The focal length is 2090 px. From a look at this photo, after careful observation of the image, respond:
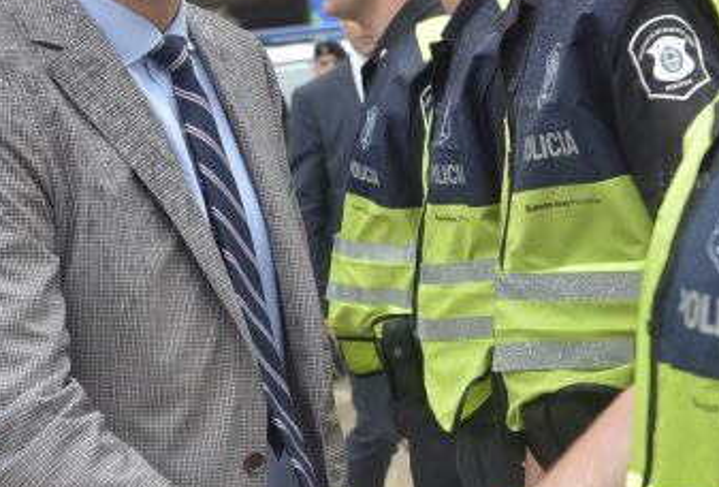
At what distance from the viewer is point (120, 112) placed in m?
3.14

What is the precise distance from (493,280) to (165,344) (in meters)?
1.18

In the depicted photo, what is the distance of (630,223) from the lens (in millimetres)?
3464

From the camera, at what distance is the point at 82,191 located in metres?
3.06

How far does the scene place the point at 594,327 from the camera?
354 centimetres

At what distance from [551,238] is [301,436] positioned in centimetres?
56

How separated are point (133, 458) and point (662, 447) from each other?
987 millimetres

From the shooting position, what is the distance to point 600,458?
2.86 meters

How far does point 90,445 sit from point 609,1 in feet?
3.87

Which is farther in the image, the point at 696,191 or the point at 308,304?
the point at 308,304

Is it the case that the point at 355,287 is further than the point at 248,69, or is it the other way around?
the point at 355,287

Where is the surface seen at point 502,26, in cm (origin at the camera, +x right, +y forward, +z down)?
(27, 401, -42)

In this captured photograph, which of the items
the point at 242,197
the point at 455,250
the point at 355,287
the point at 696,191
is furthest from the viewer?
the point at 355,287

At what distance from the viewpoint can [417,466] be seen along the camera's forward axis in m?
5.64

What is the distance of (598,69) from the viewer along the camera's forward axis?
3451 millimetres

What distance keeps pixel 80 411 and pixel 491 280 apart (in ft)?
5.23

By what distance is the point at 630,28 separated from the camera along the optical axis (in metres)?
3.41

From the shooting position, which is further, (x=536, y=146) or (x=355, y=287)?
(x=355, y=287)

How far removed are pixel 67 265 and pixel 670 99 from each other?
99cm

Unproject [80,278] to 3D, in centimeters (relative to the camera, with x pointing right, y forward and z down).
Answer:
(-40, 304, 5)

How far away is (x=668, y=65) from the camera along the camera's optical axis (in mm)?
3331

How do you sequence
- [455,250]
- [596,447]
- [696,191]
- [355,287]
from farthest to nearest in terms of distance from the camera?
[355,287]
[455,250]
[596,447]
[696,191]

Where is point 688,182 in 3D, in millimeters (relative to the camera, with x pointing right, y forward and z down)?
(356, 2242, -66)
